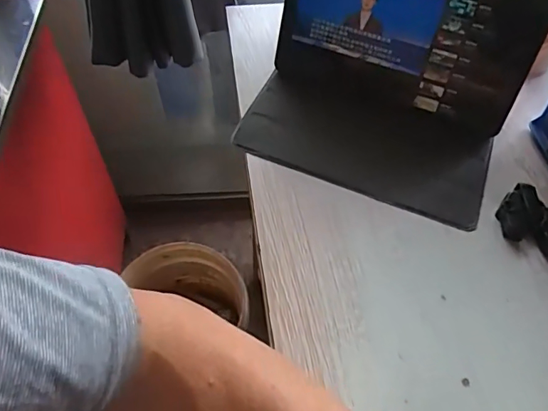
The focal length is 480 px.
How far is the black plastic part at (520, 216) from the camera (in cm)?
44.7
